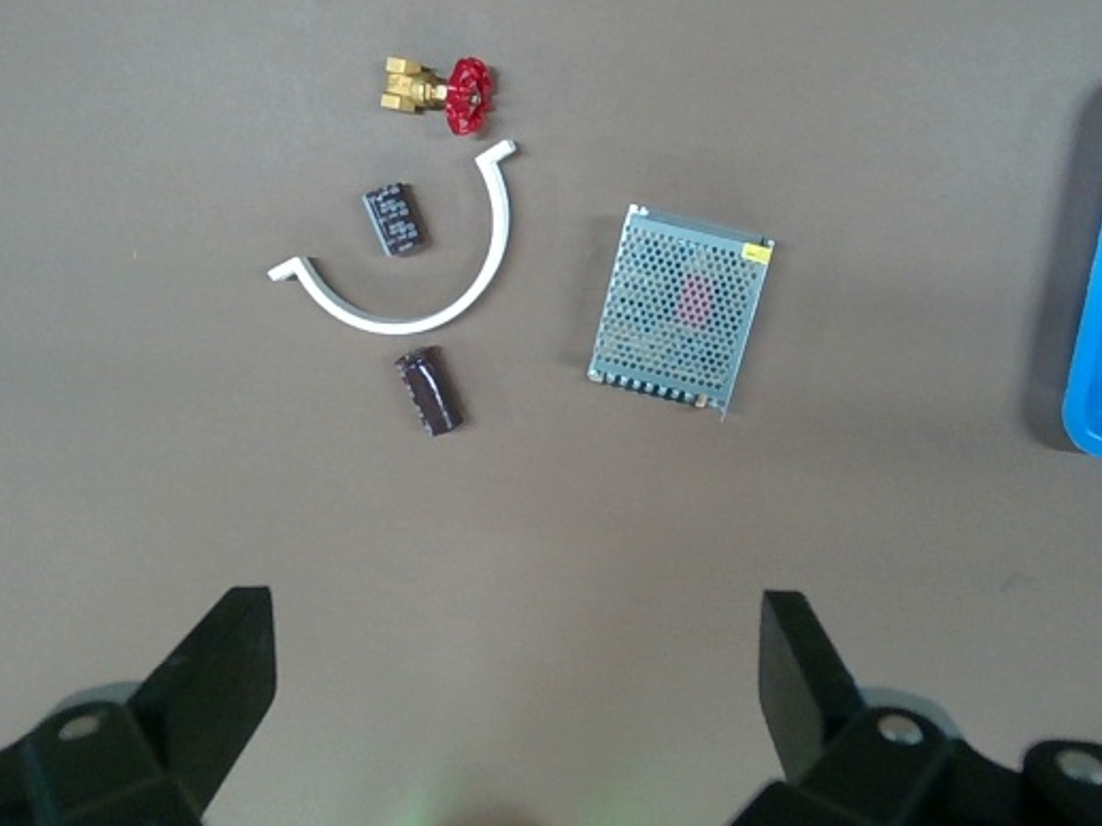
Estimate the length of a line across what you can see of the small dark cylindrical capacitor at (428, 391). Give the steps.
Actual span: about 6.4 cm
Opposite edges: (414, 349), (443, 432)
Span in the image = sqrt((443 - 414)^2 + (432 - 349)^2) = 88 px
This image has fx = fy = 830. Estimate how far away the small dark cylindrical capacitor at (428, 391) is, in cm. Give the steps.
Distance from the camera = focal length * actual span / span in the image = 830 * 6.4 / 88 = 60.4 cm
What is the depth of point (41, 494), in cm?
65.7
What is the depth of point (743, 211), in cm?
58.3
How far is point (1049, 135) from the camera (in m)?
0.561
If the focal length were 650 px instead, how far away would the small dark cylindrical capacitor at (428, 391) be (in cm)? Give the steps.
Distance from the camera = focal length * actual span / span in the image = 650 * 6.4 / 88 = 47.3 cm
